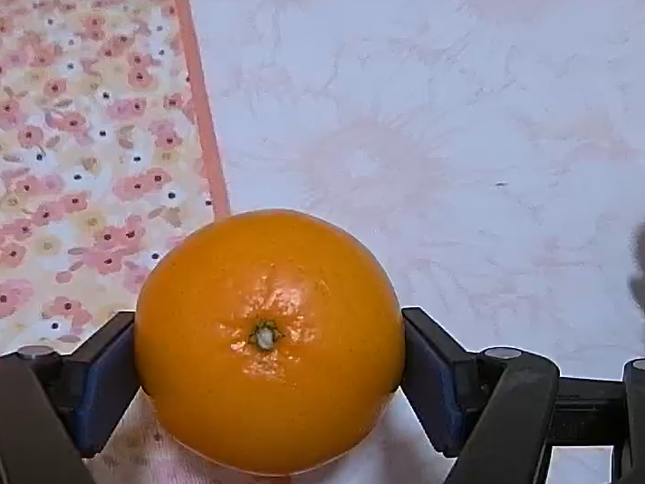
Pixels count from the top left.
(1) The orange at pixel <268, 323> — how wide is it in reality, in cm? Round it. Leave out the unit.
Solution: 5
(2) Let me know the depth of the orange at pixel <268, 323>. [cm] Round it. Leave out the unit.
Solution: 12
